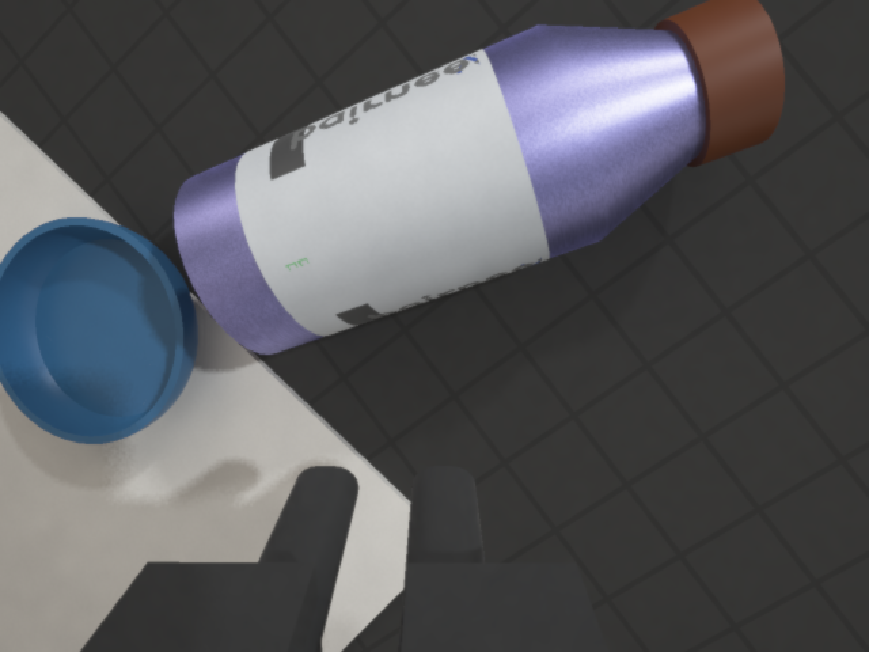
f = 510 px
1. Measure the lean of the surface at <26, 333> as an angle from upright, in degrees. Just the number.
27
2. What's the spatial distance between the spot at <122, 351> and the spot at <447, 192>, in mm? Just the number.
120
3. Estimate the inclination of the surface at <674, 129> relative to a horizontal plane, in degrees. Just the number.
39
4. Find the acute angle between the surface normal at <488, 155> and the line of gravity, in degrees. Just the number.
8
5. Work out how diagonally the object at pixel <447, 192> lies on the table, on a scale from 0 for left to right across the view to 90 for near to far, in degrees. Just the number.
19
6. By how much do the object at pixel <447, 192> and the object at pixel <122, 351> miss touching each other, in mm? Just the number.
26
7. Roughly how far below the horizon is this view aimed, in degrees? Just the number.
79
